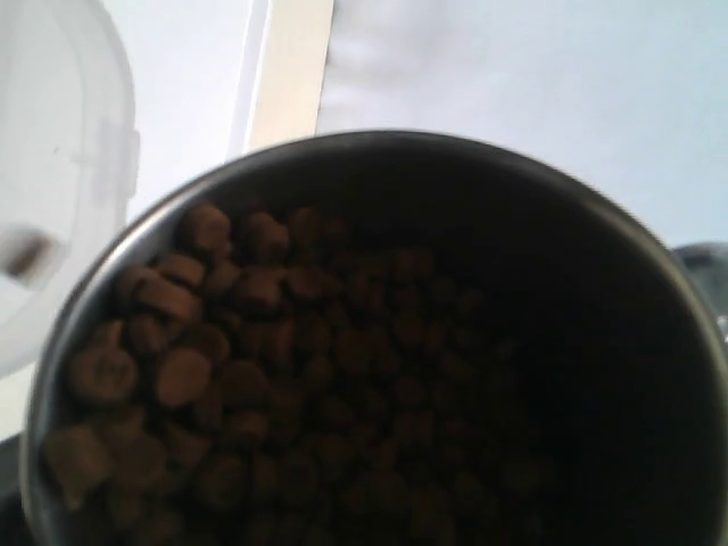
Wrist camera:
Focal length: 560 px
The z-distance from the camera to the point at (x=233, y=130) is 450 millimetres.
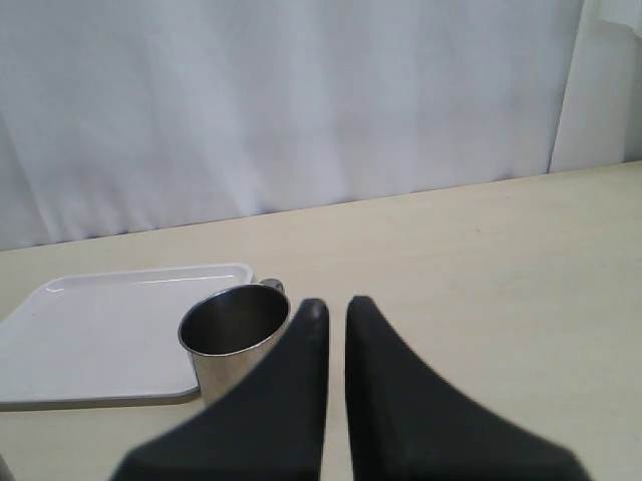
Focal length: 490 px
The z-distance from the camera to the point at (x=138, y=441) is 377 millimetres.
